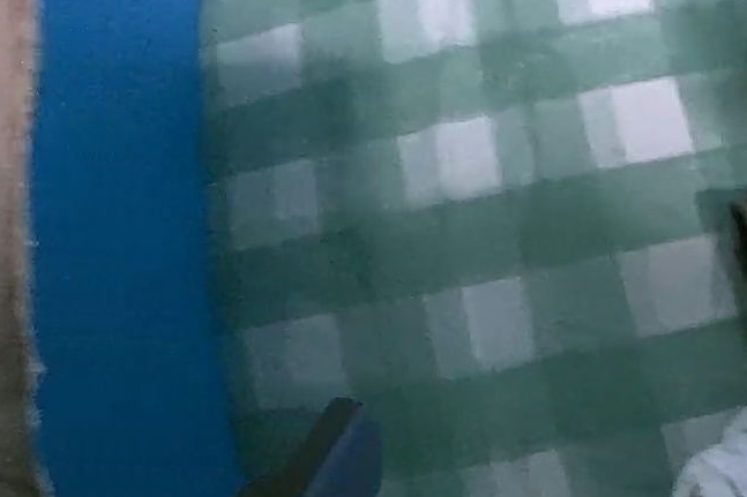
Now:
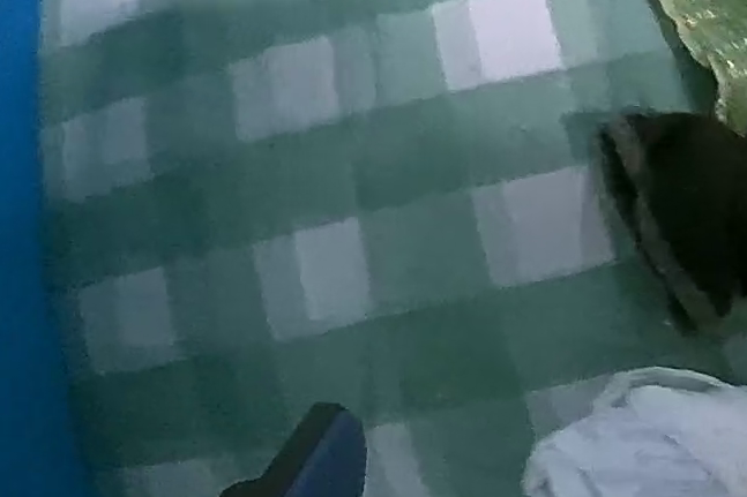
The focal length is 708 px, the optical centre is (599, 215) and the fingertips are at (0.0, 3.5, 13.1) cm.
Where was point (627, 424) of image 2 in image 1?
out of view
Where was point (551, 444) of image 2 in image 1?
[701, 460]
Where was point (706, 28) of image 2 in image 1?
out of view
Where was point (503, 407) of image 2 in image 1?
[643, 437]
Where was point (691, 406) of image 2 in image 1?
out of view
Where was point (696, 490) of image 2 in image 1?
out of view
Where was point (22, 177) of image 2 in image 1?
[191, 224]
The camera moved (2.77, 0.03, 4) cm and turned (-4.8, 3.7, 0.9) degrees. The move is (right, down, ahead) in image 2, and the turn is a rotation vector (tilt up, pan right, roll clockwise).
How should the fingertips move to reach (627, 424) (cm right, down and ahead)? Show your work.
Same point in image 1: out of view, so can't triangulate
Estimated depth ≈ 15.5 cm
Right of the camera = (x − centre x) × depth ÷ focal length = (627 − 599) × 15.5 ÷ 708 = 0.6 cm
Down from the camera = (y − centre y) × depth ÷ focal length = (424 − 215) × 15.5 ÷ 708 = 4.6 cm
From the fingertips = (right, down, depth) − fingertips = (0.6, 4.6, 15.5) − (0.0, 3.5, 13.1) = (0.6, 1.1, 2.4) cm
Between the fingers? no
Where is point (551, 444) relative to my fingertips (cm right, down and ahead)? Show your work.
Same point in image 1: (701, 460)
Lens distortion: too large to triangulate
Estimated depth ≈ 15.1 cm
Right of the camera ≈ -1.1 cm
Down from the camera ≈ 5.1 cm
From the fingertips = (right, down, depth) − fingertips = (-1.1, 5.1, 15.1) − (0.0, 3.5, 13.1) = (-1.1, 1.6, 2.0) cm
Between the fingers? no
